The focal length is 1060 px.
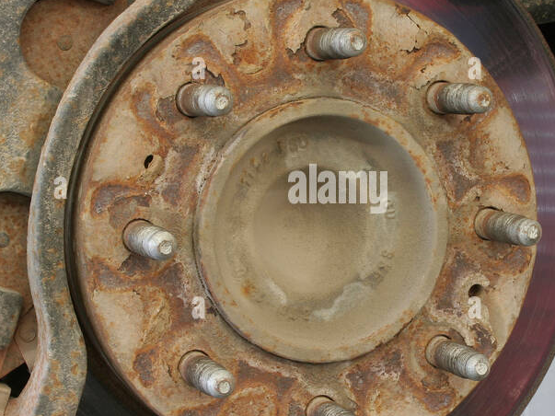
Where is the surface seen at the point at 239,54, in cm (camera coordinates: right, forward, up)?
(-2, 56, 8)

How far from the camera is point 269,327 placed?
583 millimetres

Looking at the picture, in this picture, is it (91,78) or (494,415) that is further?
(494,415)

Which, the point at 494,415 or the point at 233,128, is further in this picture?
the point at 494,415

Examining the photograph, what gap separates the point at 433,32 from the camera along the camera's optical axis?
1.96 feet

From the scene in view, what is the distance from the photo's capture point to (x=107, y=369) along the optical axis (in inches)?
24.1

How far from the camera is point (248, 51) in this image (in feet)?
1.85

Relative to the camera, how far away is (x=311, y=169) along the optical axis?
0.61 metres

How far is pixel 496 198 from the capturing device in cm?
62

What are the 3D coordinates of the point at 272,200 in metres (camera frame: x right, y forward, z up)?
(0.00, 0.62, 0.00)

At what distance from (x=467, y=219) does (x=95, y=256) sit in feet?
0.70

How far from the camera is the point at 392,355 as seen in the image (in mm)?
600

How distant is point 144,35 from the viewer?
55 cm

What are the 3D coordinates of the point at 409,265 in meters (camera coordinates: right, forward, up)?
(0.08, 0.61, -0.03)

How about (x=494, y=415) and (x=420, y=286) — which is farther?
(x=494, y=415)

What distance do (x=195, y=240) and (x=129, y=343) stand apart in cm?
6

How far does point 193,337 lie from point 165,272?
0.12 feet

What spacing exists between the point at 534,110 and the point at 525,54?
0.04m

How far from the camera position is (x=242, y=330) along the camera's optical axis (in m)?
0.56

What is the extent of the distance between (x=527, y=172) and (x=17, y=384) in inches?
12.8

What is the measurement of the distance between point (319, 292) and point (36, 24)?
0.71 ft
